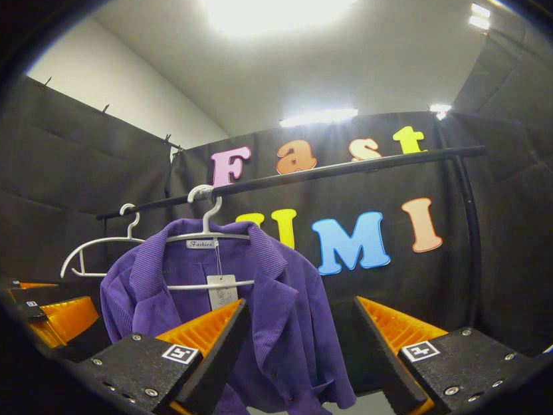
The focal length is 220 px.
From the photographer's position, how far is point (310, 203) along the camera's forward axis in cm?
111.2

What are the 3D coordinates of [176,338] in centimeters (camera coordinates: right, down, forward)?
(-5.5, 7.7, 8.3)

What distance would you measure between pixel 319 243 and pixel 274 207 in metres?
0.325

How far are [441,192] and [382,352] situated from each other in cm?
117.2

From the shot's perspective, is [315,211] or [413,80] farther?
[413,80]

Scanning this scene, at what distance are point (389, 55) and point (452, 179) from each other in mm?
1696

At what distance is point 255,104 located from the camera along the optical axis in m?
2.363

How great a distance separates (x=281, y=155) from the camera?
1.234m

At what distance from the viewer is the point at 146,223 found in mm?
1106

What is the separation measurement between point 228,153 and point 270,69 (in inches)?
51.16

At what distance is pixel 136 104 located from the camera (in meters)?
1.258

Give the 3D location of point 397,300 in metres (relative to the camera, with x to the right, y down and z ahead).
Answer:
(0.567, 0.522, 0.821)

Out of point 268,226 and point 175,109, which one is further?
point 175,109

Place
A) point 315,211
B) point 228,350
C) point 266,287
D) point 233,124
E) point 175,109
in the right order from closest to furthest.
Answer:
point 228,350, point 266,287, point 315,211, point 175,109, point 233,124

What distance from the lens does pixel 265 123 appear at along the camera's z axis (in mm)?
2827

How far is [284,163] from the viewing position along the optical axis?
1216 millimetres

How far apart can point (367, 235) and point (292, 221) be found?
0.395m

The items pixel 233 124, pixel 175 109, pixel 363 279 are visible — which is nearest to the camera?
pixel 363 279

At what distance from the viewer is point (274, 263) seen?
1.133ft

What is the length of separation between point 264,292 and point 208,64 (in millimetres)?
2245

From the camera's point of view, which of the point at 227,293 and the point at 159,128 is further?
the point at 159,128

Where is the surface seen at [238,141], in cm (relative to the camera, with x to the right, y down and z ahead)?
(-25.7, -49.4, 134.5)

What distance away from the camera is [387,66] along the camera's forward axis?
5.191ft
